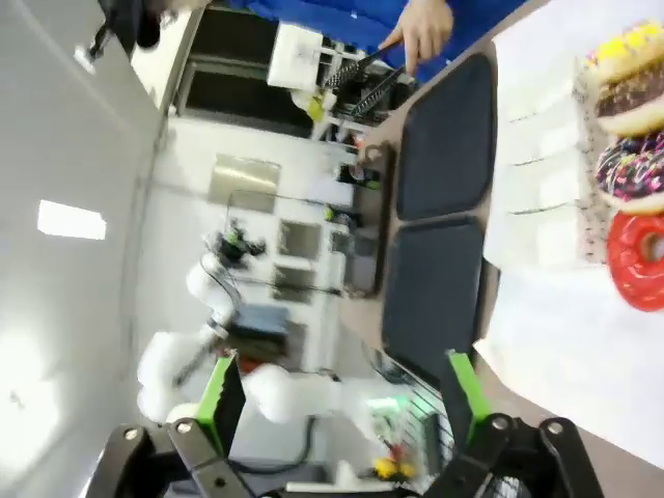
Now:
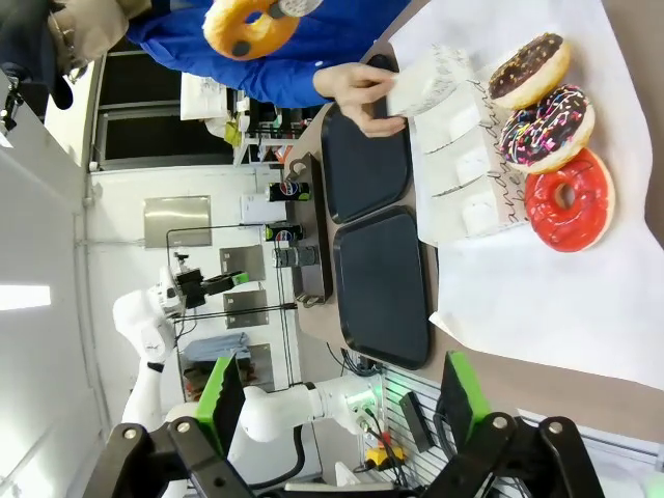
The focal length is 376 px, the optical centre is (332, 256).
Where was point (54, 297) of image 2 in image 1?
[108, 233]
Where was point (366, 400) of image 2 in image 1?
[388, 408]
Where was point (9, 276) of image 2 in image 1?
[65, 201]
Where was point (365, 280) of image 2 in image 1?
[416, 285]
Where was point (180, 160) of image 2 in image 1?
[259, 124]
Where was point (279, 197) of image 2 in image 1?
[347, 179]
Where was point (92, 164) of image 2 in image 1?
[172, 109]
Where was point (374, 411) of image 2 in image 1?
[392, 420]
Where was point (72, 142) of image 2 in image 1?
[155, 84]
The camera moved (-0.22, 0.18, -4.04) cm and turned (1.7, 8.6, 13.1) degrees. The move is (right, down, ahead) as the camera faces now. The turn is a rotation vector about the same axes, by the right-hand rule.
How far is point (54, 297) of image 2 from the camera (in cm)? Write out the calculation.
In image 1: (108, 233)
Lens distortion: too large to triangulate
Estimated depth ≈ 289.2 cm
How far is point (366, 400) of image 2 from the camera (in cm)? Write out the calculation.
In image 1: (388, 408)
Lens distortion: too large to triangulate
Estimated depth ≈ 101.7 cm
